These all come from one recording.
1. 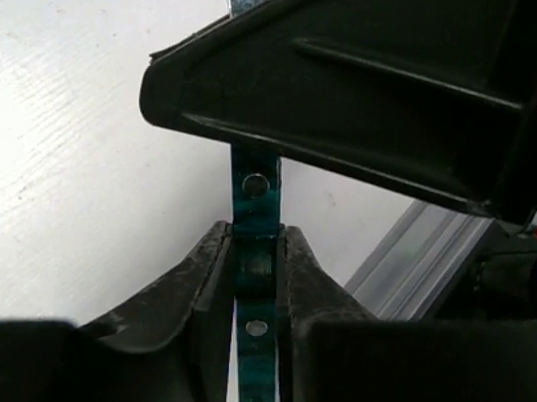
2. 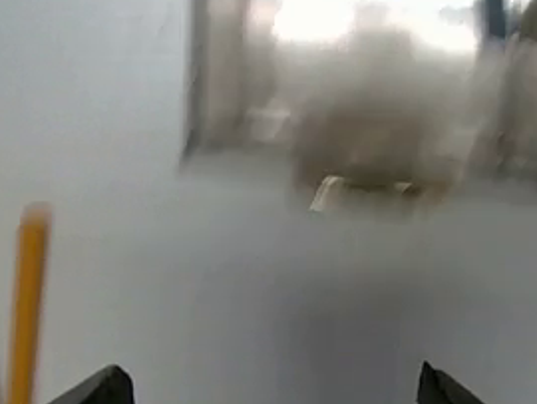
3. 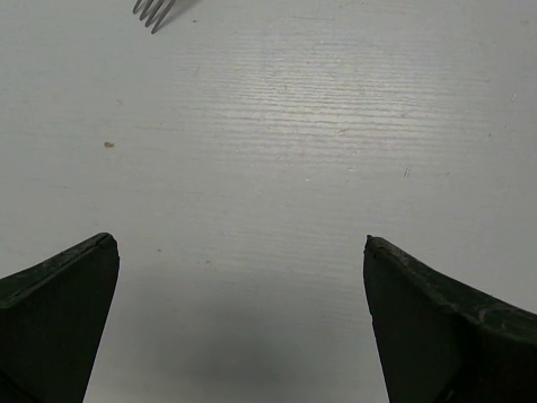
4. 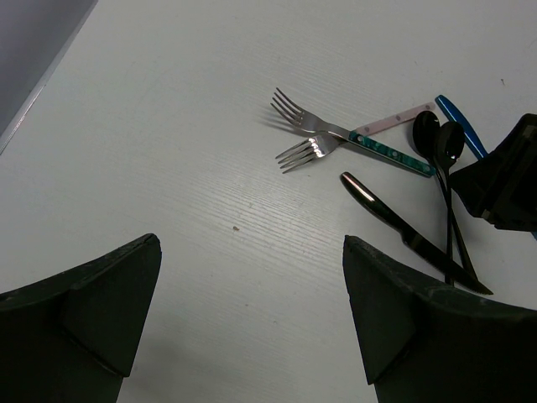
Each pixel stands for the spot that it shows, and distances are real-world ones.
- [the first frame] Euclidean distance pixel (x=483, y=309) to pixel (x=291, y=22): 41.4 cm
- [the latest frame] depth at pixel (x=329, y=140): 37.6 cm
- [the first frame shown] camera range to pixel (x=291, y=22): 10.7 cm
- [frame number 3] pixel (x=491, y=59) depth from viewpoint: 28.6 cm
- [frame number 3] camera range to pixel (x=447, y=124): 28.8 cm
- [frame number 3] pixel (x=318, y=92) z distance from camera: 29.1 cm
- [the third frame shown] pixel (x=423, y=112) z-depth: 28.9 cm
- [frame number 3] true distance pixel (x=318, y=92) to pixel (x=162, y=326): 18.9 cm
